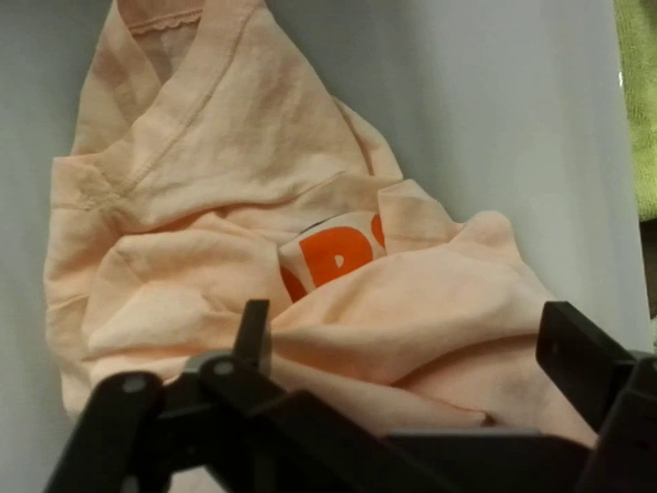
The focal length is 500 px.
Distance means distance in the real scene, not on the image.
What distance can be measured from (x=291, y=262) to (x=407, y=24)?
0.137m

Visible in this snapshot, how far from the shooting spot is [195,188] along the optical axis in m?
0.222

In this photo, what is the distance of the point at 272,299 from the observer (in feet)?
0.671

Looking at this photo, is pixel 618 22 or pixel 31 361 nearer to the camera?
pixel 31 361

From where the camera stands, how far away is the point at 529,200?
0.219 m

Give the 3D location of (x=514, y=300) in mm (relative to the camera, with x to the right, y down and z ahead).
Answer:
(68, 20, 185)

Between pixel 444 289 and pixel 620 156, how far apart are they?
0.079m

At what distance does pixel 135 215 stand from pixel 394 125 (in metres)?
0.134

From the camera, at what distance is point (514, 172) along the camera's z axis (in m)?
0.223

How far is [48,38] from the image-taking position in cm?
22.0

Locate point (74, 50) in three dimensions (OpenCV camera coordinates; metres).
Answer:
(-0.114, -0.088, 0.223)

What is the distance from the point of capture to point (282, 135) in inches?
9.10

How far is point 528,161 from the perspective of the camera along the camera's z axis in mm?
214

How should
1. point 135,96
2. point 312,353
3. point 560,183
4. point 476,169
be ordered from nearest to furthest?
point 312,353, point 560,183, point 135,96, point 476,169

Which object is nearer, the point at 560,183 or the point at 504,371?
the point at 504,371

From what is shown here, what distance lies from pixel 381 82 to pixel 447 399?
0.158 m

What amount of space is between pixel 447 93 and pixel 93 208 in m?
0.175

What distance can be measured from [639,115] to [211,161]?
0.236 m

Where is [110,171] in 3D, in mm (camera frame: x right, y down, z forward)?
(-95, -33, 217)

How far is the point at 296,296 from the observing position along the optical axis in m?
0.212

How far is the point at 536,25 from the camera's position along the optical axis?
0.625ft

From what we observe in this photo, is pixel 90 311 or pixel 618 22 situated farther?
pixel 618 22

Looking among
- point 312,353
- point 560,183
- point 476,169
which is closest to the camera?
point 312,353
